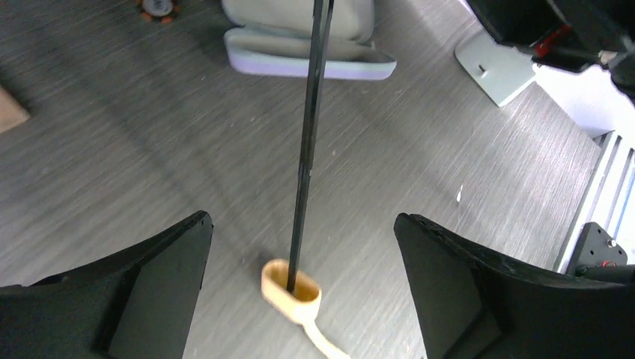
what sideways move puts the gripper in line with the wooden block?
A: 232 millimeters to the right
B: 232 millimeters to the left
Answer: B
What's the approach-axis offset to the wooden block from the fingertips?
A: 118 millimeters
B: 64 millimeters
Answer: A
